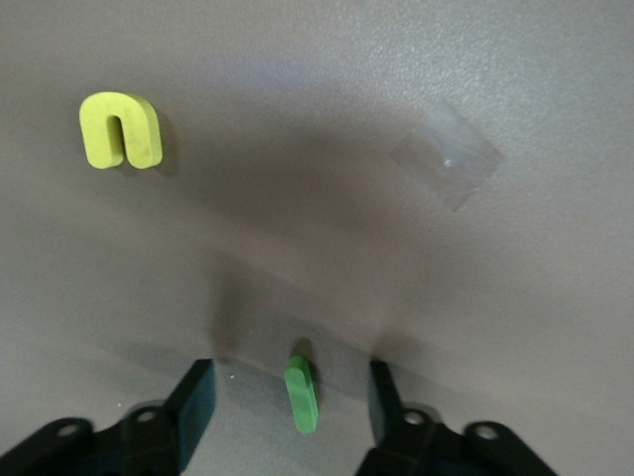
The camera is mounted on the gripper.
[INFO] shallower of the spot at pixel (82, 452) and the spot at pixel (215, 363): the spot at pixel (82, 452)
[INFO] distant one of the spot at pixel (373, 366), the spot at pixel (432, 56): the spot at pixel (373, 366)
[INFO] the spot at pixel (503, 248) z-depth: 13.3 cm
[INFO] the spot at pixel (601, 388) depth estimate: 14.6 cm
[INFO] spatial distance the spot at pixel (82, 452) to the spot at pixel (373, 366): 9.5 cm
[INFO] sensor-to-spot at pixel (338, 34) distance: 11.8 cm
